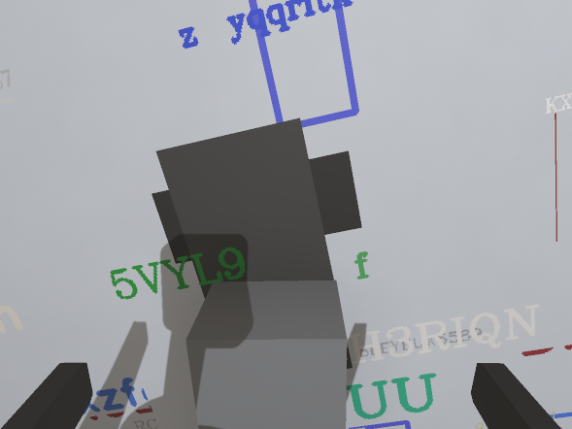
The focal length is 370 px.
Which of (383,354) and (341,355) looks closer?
(341,355)

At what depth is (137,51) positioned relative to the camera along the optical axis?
140 mm

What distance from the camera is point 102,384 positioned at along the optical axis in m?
0.192

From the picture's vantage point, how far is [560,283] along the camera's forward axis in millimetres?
163

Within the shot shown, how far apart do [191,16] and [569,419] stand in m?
0.254

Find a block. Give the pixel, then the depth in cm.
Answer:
(270, 364), 13.2 cm

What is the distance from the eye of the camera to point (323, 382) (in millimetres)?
133

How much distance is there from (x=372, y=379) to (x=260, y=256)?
0.277 ft

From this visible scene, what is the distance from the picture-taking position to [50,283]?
0.174 m

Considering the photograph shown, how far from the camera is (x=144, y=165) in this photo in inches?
6.07

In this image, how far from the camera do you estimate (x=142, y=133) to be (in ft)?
0.492

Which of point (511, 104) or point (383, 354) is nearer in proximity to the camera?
point (511, 104)

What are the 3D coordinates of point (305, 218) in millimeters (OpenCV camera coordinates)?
(8, 2, 158)

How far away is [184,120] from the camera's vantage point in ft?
0.485

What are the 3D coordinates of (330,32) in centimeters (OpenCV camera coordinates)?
(1.6, -6.7, 13.5)

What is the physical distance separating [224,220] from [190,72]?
0.061 m

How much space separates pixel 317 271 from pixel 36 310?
0.449 ft

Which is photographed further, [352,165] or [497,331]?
[497,331]
